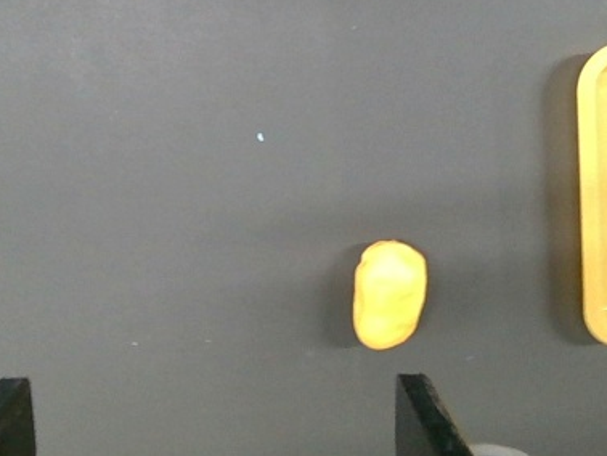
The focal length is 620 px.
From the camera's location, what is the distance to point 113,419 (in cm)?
57.7

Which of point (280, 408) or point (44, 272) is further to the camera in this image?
point (280, 408)

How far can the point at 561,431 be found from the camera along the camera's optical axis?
24.29 inches

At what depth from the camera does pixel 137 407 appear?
577 mm

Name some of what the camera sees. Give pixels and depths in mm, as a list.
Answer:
- potato (389,294): 523 mm

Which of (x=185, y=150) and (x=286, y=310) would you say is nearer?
(x=185, y=150)

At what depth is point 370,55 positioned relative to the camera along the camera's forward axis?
52.6cm

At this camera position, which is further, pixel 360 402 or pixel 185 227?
pixel 360 402

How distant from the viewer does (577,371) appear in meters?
0.605

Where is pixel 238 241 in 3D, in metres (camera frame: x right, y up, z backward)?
(-0.058, -0.011, -0.551)

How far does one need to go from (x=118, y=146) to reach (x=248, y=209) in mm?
125

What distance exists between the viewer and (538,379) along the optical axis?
604mm

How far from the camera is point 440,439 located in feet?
0.411

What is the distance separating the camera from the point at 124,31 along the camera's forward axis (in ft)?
1.650

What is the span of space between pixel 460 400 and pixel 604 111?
29.0cm

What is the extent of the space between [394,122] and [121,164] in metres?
0.239

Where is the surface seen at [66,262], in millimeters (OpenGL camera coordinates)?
(-211, -31, -542)

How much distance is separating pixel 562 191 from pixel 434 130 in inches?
5.06
